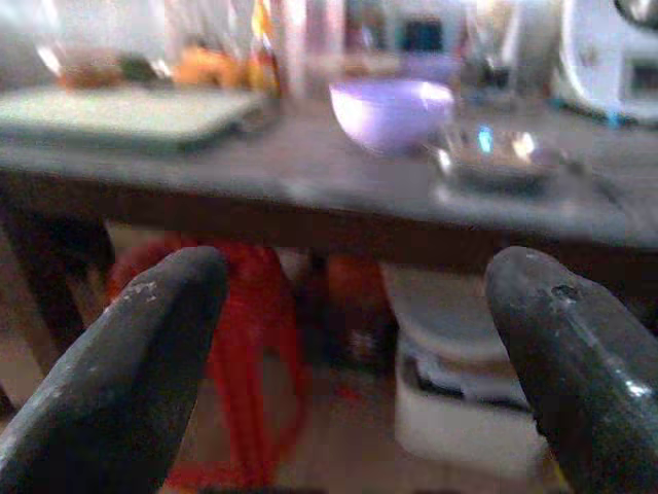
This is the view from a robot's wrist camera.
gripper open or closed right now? The gripper is open, with a wide gap between its fingers.
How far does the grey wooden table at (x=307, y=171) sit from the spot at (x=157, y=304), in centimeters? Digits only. 37.5
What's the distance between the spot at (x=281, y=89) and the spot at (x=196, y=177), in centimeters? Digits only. 32.5
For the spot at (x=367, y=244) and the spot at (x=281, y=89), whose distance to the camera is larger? spot at (x=281, y=89)
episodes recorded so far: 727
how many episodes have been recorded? 727 episodes have been recorded so far.
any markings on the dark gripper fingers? Yes, they have pale scuffs and scratches on the dark surface.
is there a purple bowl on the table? Yes, there is.
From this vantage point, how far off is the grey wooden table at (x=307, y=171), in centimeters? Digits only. 43.3
